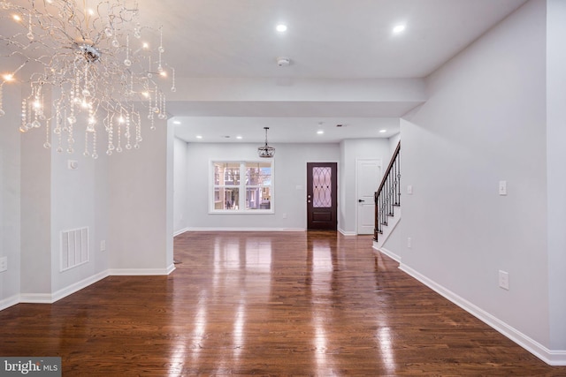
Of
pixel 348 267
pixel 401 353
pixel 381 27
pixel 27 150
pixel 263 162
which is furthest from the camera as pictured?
pixel 263 162

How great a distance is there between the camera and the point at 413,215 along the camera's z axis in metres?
3.68

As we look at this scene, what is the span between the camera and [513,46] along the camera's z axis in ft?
7.01

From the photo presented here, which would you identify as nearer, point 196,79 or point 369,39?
point 369,39

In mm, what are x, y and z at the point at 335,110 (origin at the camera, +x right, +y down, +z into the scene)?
(743, -1100, 3668)

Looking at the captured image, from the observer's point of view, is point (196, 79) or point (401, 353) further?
point (196, 79)

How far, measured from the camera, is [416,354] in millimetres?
1969

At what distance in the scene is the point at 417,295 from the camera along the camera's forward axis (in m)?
3.03

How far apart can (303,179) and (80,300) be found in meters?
5.88

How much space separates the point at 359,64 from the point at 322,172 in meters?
4.98

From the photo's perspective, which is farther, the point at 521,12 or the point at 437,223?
the point at 437,223

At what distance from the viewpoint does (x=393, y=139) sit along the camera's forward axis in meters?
6.86

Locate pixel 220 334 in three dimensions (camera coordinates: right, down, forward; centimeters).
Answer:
(-53, 125, 223)

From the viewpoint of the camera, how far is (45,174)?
282cm

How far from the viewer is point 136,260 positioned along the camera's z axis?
376cm

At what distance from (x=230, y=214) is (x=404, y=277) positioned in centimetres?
531

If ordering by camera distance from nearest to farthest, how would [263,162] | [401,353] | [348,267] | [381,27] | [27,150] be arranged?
[401,353] < [381,27] < [27,150] < [348,267] < [263,162]

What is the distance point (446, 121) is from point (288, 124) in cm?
315

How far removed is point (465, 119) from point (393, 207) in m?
2.43

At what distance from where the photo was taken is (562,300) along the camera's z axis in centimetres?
185

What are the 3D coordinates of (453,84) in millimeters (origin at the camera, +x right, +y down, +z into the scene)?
(1878, -1151, 2863)

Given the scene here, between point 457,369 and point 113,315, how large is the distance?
2975 mm

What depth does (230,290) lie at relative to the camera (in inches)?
125
